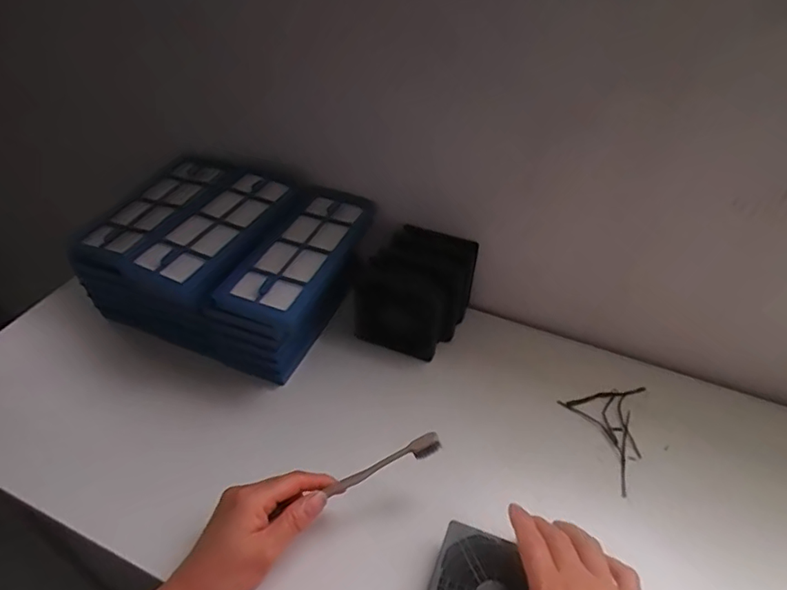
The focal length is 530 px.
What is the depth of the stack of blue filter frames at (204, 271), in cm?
60.2
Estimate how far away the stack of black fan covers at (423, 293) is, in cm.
60.8
